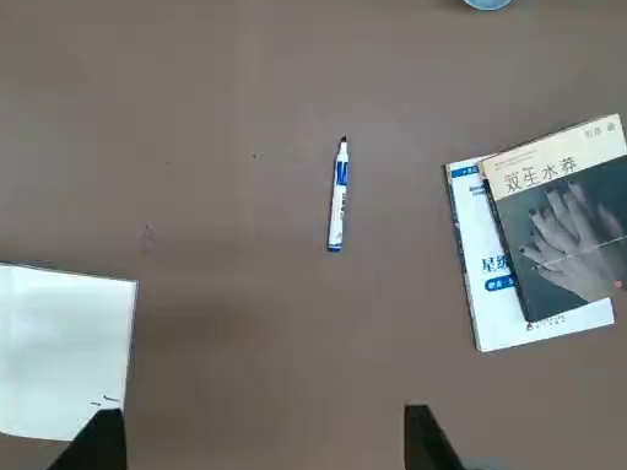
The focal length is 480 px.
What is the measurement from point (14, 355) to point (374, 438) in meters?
0.46

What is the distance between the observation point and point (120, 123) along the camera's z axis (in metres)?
0.55

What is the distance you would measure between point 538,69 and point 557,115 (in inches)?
2.42

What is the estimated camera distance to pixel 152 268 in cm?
57.0

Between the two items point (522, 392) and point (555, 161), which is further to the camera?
point (522, 392)

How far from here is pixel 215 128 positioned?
562 millimetres

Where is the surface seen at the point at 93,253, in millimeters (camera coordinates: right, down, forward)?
(-266, 22, 563)

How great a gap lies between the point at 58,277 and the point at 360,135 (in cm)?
40.0

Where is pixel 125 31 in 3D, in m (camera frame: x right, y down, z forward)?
(-0.219, -0.237, 0.546)

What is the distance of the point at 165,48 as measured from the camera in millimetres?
551

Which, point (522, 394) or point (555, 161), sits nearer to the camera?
point (555, 161)

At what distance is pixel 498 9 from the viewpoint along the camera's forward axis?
0.57 m

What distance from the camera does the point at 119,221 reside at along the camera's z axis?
22.15 inches

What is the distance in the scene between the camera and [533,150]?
56.7 cm

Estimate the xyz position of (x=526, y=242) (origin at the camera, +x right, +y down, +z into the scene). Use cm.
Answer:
(25.5, 0.9, 57.8)

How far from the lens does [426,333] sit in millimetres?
601

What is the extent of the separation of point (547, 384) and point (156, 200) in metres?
0.55

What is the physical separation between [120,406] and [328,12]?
53.9cm

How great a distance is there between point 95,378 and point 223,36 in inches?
17.33

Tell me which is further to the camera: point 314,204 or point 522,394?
point 522,394

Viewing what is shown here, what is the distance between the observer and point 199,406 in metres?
0.59
